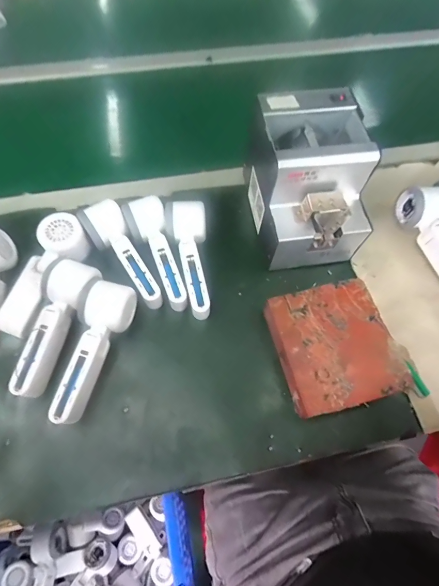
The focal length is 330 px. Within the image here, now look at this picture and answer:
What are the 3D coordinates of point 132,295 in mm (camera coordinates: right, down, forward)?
(-109, 4, 409)

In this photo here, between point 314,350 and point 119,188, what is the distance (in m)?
0.38

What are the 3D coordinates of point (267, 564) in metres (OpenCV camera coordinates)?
(0.062, 0.350, 0.422)

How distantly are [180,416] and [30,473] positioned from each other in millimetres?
166

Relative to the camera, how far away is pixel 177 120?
0.79 meters

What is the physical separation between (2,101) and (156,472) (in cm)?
78.4

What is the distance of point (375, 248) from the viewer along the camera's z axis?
0.48m

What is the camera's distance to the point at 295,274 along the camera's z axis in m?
0.47

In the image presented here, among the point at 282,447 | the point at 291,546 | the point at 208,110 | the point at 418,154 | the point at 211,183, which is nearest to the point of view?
the point at 282,447

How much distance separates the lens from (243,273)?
1.517 ft

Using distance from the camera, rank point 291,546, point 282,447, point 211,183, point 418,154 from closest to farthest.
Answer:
1. point 282,447
2. point 291,546
3. point 211,183
4. point 418,154

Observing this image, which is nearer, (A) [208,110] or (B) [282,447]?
(B) [282,447]

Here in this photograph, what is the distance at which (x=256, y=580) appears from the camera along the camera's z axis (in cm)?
41.7

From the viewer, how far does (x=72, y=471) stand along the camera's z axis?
13.83 inches

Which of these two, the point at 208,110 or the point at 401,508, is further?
the point at 208,110

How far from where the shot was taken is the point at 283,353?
1.261 feet

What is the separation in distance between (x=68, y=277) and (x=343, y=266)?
1.220 ft

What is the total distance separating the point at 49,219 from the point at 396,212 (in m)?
0.51

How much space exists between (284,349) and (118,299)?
0.693 feet

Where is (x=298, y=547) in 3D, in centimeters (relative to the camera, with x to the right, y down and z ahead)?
(10.1, 32.5, 41.9)

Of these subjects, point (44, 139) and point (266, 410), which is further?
point (44, 139)

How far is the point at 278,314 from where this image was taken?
1.306 ft

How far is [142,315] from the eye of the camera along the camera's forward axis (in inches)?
16.78
